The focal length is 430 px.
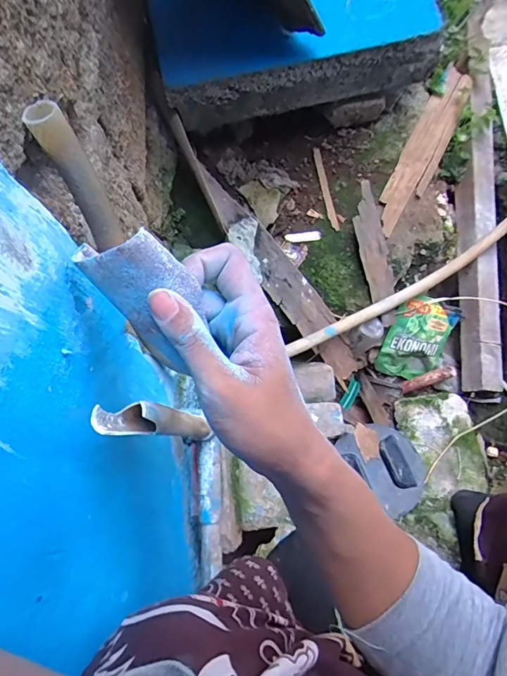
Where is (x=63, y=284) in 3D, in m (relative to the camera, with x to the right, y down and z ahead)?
(-0.104, -0.029, 0.235)

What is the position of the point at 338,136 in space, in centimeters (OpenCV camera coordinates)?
(14.1, -33.5, 71.3)

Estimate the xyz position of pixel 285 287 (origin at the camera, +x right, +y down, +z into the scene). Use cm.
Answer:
(5.1, -8.0, 67.7)

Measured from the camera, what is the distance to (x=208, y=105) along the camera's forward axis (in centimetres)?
61.6

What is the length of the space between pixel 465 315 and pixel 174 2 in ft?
2.229

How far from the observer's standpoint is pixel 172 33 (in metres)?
0.720

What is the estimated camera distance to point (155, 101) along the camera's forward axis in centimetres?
63.4

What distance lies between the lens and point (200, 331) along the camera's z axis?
223 millimetres

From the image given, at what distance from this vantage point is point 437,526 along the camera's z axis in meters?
0.607

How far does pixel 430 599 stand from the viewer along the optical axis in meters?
0.270

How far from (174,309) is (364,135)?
631 mm

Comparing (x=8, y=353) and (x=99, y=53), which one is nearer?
(x=8, y=353)

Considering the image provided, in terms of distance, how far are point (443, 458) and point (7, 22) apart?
2.259 feet

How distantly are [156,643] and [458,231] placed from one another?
2.387 feet

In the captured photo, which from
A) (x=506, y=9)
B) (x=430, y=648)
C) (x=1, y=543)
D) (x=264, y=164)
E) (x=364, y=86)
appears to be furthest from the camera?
(x=506, y=9)

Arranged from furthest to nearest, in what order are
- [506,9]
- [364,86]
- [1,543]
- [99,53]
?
1. [506,9]
2. [364,86]
3. [99,53]
4. [1,543]

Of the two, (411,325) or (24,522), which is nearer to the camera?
(24,522)

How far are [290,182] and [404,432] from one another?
1.433ft

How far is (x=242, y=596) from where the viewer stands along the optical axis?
1.234 feet

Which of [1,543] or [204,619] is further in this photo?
[204,619]

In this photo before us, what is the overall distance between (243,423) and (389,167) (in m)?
0.628

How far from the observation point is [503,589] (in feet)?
1.442

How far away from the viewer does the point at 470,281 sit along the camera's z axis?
0.700 m
